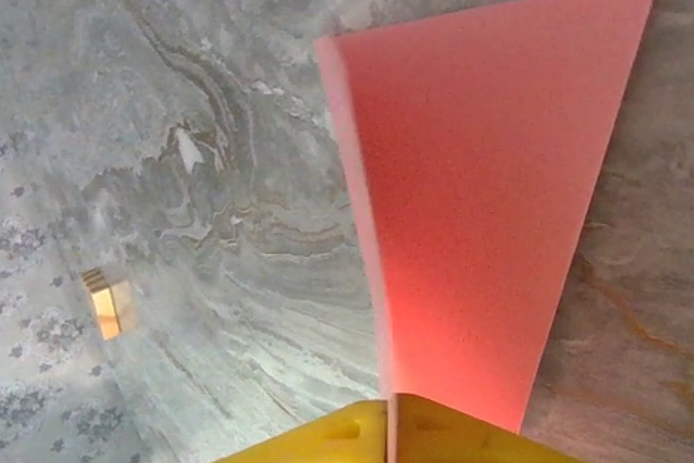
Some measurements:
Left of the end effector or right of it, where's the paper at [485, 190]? right
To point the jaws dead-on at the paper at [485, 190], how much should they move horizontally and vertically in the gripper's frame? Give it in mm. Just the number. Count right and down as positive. (17, -32)
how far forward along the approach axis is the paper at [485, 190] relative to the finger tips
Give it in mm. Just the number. 22
